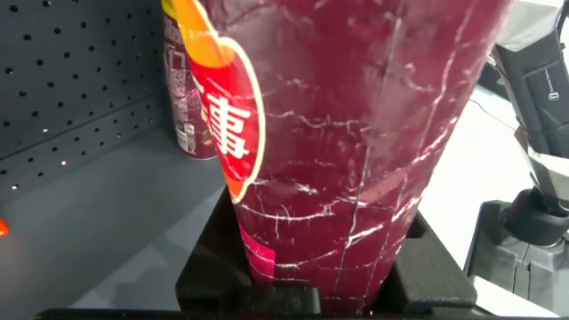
Operator: For this image, is point column 548, row 251 less than 290mm away from the camera?
A) Yes
B) No
Robot: B)
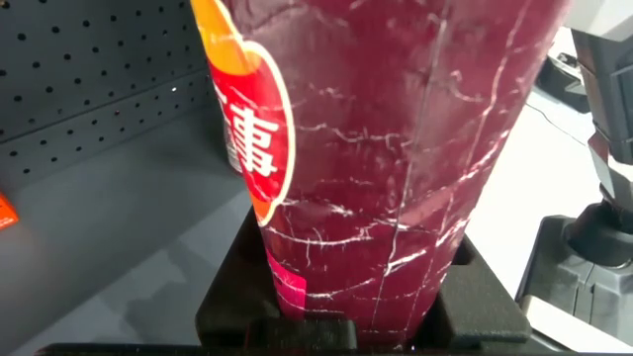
Operator: For this image, is point column 562, row 245 less than 210mm away from the camera?
A) Yes
B) No
Robot: B)
